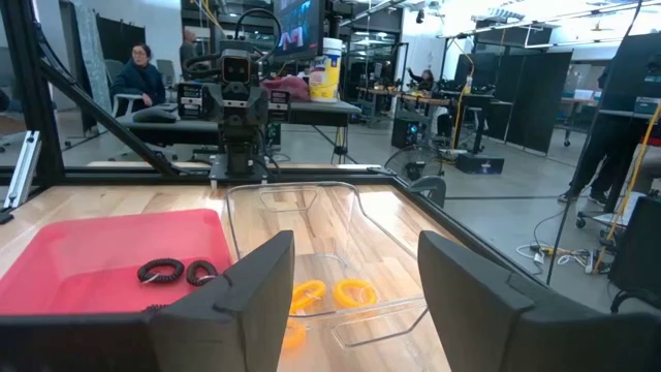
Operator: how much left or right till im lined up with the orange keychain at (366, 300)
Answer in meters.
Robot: Should be 0.034 m to the right.
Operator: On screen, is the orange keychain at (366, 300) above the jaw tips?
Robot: No.
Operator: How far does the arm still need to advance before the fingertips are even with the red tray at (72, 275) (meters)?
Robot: Close to 0.233 m.
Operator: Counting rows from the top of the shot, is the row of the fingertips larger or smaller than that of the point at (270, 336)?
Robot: The row number is smaller for the fingertips.
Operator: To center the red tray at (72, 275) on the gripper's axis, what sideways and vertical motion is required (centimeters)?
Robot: The gripper should go 31.1 cm to the left and 17.7 cm down.
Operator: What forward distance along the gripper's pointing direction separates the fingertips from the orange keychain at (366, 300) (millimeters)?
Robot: 221 mm more.
